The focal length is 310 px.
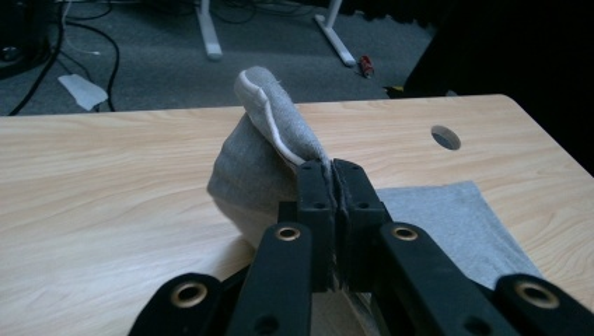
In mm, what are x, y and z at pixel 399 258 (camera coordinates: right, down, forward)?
(21, 19, 63)

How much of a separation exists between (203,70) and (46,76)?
1.878 feet

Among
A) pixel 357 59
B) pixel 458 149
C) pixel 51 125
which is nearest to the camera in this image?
pixel 51 125

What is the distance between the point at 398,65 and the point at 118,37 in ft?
5.012

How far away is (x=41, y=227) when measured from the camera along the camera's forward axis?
0.235 metres

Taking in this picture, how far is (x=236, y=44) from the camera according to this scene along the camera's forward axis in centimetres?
155.5

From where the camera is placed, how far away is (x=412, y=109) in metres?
0.475

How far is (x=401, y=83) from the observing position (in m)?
1.762

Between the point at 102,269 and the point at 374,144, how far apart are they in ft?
1.057

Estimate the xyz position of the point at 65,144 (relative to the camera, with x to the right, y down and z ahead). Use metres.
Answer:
(-0.217, -0.022, 0.282)

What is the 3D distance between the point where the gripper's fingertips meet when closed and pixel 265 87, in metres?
0.059

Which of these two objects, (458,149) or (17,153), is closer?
(17,153)

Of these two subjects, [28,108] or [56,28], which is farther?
[56,28]

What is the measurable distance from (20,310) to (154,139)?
171mm

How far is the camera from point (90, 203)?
0.841ft

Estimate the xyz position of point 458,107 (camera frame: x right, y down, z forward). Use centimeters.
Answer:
(27.6, -10.5, 51.7)

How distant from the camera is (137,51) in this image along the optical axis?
52.15 inches

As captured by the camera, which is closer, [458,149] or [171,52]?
[458,149]

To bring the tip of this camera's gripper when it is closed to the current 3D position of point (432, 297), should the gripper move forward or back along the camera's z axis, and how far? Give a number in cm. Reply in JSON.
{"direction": "back", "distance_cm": 6.1}

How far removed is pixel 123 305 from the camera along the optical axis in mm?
220

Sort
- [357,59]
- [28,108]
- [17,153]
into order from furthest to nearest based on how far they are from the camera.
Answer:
[357,59]
[28,108]
[17,153]

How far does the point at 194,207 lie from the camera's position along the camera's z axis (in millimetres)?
279

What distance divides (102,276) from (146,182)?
88 mm

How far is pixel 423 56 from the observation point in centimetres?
140.9

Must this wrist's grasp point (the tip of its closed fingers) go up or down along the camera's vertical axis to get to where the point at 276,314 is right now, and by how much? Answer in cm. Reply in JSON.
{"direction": "down", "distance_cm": 1.6}

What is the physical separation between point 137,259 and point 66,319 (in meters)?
0.056

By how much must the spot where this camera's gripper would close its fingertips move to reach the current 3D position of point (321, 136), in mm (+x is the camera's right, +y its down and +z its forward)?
(21, -47, 268)
